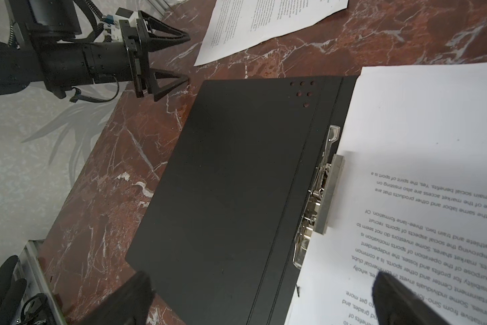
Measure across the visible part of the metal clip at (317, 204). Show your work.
True size ≈ 13.3 cm
Edge pixels: (300, 267), (339, 127)
Size in the image = √((339 − 300)² + (267 − 127)²) = 145 px
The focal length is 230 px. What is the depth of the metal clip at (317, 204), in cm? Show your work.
Depth = focal length × true size ÷ size in the image = 230 × 13.3 ÷ 145 = 21.1 cm
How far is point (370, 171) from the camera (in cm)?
20.7
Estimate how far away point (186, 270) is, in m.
0.279
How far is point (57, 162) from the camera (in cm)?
60.1
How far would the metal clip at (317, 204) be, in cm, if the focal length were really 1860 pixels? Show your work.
Depth = focal length × true size ÷ size in the image = 1860 × 13.3 ÷ 145 = 170.6 cm
